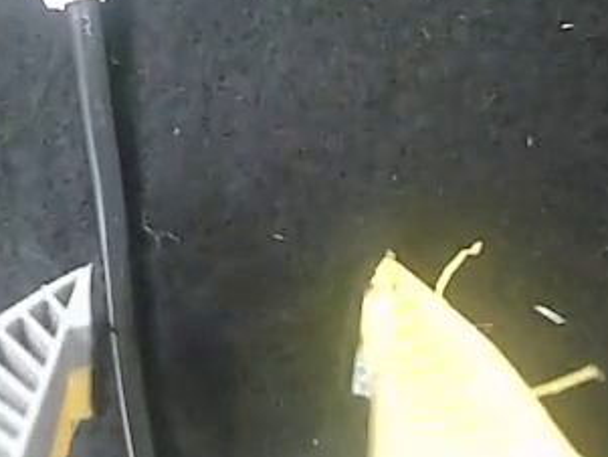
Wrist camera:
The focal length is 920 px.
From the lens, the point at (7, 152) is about fourteen centimetres away.
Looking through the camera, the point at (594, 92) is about fourteen centimetres away.
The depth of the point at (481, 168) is fourteen centimetres.
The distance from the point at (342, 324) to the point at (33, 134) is six centimetres.
